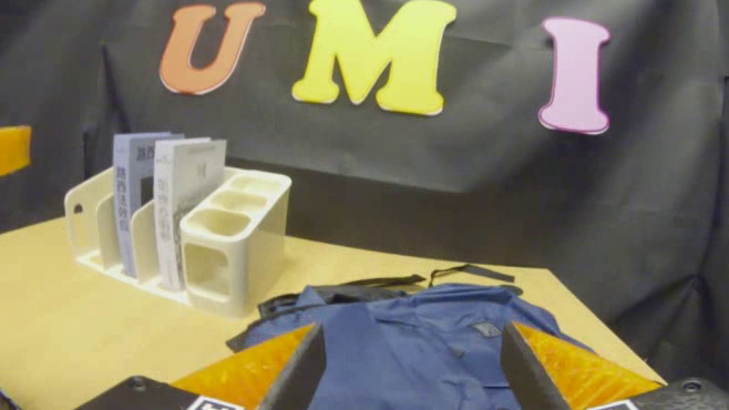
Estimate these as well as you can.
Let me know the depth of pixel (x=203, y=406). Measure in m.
0.068
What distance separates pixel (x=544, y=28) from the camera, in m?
0.665
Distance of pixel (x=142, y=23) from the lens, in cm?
92.0
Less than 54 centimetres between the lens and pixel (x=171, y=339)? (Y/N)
Y
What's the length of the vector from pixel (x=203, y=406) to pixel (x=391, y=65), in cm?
81.9
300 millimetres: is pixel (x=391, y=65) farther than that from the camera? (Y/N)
Y
